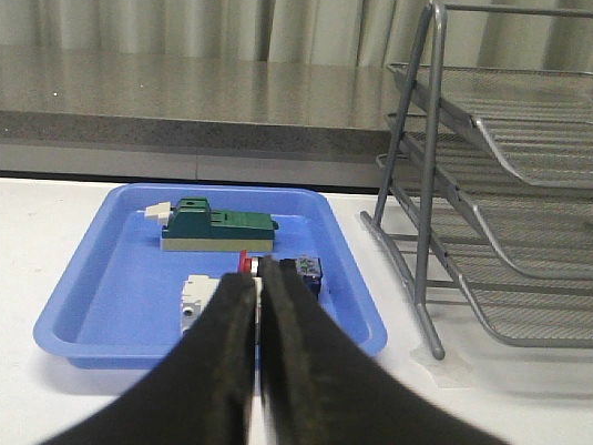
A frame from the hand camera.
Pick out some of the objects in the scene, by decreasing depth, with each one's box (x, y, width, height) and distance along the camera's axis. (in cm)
- white plastic part: [144, 202, 28, 24]; 56.8 cm
- green block: [162, 198, 116, 53]; 56.5 cm
- black and red part: [238, 250, 85, 46]; 49.5 cm
- blue tray: [34, 184, 353, 184]; 47.6 cm
- white plastic part: [181, 274, 81, 59]; 43.8 cm

